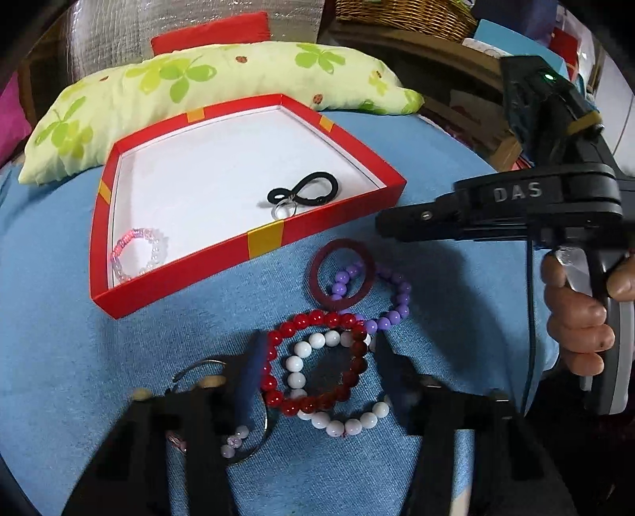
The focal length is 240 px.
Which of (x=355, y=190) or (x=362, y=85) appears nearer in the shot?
(x=355, y=190)

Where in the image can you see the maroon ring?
[342,274]

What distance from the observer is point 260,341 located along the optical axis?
0.110m

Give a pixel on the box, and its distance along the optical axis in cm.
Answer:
(254, 242), 15.5 cm

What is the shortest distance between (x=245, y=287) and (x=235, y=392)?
0.289 ft

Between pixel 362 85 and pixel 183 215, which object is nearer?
pixel 183 215

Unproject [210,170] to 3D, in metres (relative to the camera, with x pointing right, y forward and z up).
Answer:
(-0.110, 0.218, 0.105)

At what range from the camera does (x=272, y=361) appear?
0.134 meters

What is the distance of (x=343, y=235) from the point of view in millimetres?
194

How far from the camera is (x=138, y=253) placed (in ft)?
0.512

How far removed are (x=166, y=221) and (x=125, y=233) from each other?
1.68 inches

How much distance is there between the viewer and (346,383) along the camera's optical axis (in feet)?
0.384

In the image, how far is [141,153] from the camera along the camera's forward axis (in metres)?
0.236

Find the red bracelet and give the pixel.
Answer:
(317, 363)

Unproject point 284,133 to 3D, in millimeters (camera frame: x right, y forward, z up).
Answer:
(-42, 275, 179)

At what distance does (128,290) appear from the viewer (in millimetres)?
119

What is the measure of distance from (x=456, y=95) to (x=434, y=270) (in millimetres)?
871

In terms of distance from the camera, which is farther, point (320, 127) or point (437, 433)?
point (320, 127)

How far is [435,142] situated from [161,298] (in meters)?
0.490

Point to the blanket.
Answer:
(79, 317)

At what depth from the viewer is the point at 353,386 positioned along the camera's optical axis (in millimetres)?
117
